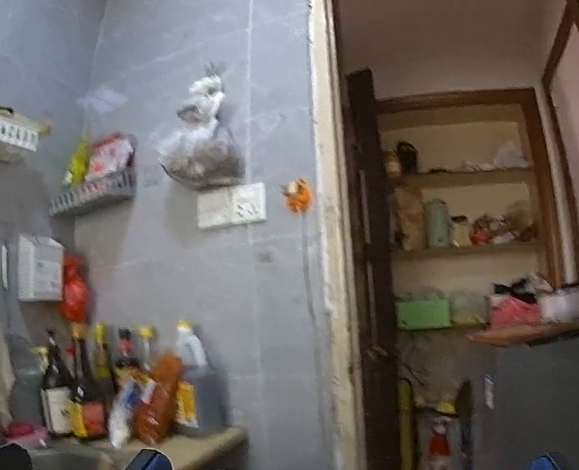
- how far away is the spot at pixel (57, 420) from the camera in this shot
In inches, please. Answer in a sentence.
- The spot at pixel (57, 420) appears at a camera distance of 33.0 inches.
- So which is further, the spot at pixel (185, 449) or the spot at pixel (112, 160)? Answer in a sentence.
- From the camera's viewpoint, the farther of the spot at pixel (185, 449) and the spot at pixel (112, 160) is the spot at pixel (112, 160).
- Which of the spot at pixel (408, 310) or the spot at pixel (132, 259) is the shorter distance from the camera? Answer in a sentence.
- Looking at the spot at pixel (408, 310) and the spot at pixel (132, 259), the camera sits closer to the spot at pixel (132, 259).
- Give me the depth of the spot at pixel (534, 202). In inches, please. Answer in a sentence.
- The camera's distance to the spot at pixel (534, 202) comes out to 76.6 inches.
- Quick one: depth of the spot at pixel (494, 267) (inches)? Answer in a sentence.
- In camera coordinates, the spot at pixel (494, 267) has a depth of 78.0 inches.
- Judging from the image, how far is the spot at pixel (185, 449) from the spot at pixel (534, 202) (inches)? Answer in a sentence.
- The straight-line distance between the spot at pixel (185, 449) and the spot at pixel (534, 202) is 77.8 inches.
